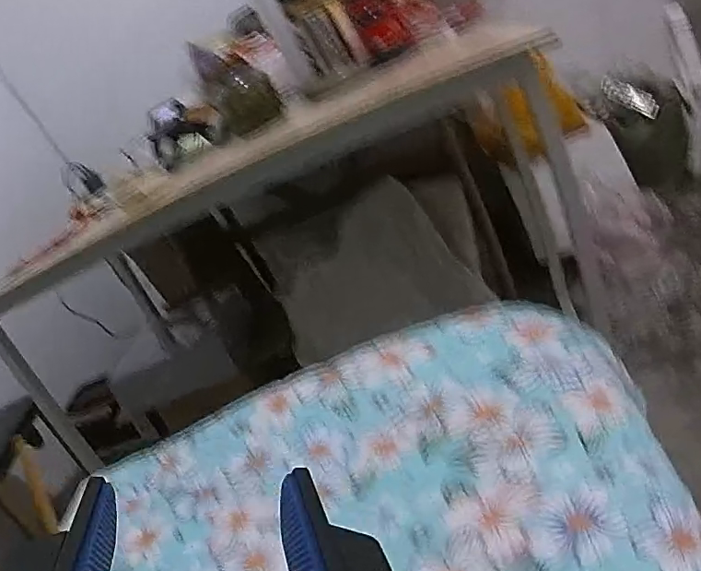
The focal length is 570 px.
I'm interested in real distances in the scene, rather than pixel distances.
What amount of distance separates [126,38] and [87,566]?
2.271m

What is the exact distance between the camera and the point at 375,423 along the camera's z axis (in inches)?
20.04

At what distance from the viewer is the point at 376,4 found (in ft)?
3.580

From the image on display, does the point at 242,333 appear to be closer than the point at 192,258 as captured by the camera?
Yes

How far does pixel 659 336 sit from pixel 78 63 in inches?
86.90

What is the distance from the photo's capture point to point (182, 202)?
820mm

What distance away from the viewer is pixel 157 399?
1.189m

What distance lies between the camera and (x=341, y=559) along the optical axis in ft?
0.281

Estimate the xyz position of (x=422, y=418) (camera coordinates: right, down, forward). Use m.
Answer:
(0.066, 0.114, 0.490)

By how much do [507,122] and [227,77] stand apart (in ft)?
2.055

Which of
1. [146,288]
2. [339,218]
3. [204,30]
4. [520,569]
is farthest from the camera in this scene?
[204,30]

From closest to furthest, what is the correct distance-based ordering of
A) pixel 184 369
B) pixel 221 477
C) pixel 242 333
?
pixel 221 477
pixel 184 369
pixel 242 333

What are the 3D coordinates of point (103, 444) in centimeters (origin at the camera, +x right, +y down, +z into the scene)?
(-77.9, 50.6, 163.7)

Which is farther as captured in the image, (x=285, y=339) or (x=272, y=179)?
(x=285, y=339)

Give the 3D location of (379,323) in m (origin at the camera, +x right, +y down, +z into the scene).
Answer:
(0.071, 0.088, 1.359)

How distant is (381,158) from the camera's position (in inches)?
68.49

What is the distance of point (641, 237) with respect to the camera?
1.325 metres

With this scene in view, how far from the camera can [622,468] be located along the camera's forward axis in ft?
1.155

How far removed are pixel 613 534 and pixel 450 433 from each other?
0.582 feet

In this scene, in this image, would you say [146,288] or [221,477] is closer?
[221,477]

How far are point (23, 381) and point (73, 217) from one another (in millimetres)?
435

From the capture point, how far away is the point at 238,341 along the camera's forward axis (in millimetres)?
1225

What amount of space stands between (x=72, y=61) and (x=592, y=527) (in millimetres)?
2355
